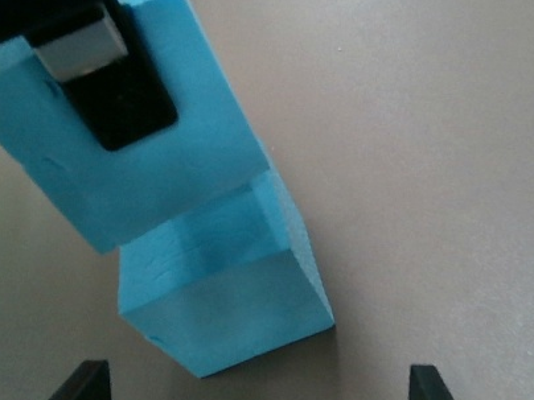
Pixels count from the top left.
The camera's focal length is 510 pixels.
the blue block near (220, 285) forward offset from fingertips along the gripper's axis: 1.6 centimeters.
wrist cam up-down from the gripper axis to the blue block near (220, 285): Up: 2.5 centimeters.
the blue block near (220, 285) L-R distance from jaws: Left: 1.6 centimeters.
